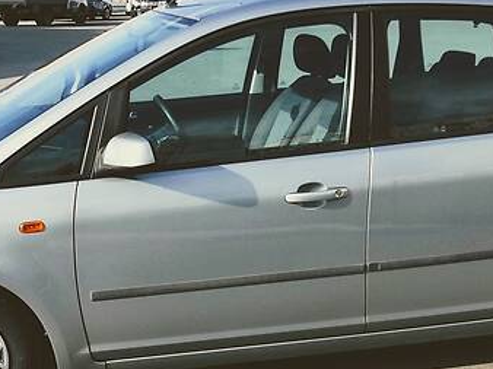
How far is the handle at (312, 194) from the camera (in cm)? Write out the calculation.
Opposite edges: (285, 199), (349, 191)
Real span ≈ 23.1 cm
Span in pixels = √((349 − 285)² + (199 − 191)²) = 64 px
Focal length ≈ 910 px
Depth = focal length × real span ÷ span in pixels = 910 × 23.1 ÷ 64 = 328.5 cm
